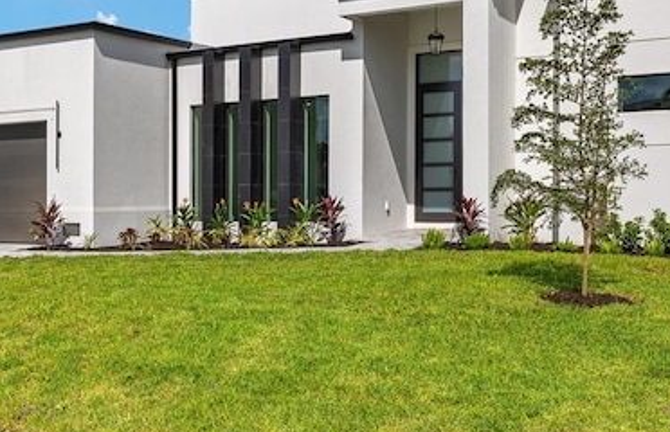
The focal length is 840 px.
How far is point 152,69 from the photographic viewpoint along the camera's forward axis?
65.6 feet

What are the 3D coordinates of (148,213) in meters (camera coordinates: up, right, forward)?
(0.06, -4.46, 19.88)

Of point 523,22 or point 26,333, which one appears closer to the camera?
point 26,333

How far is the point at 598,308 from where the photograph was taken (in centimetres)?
965

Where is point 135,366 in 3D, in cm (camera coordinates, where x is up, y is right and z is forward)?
(-149, -198, 834)

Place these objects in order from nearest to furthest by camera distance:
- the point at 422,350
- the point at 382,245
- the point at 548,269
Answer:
1. the point at 422,350
2. the point at 548,269
3. the point at 382,245

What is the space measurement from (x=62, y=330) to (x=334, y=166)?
9269mm

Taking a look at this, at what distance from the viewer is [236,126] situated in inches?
769

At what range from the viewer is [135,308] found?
1012 centimetres

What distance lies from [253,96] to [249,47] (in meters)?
1.14

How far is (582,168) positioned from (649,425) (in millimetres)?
4302

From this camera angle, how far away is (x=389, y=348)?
8.30m

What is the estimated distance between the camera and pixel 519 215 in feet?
50.0

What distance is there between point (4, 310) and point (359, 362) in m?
5.15

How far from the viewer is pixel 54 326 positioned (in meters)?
9.75

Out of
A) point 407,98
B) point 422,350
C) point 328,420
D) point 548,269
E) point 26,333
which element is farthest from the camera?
point 407,98

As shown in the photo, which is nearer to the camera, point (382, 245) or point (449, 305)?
point (449, 305)

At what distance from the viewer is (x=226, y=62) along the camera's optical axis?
63.9ft

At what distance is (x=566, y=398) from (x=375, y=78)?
11904mm

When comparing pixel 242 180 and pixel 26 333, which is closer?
pixel 26 333

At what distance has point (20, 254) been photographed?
16.6m

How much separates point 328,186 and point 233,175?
8.50 feet

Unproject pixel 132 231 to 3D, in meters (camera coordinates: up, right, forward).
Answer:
(-0.33, -4.37, 17.94)
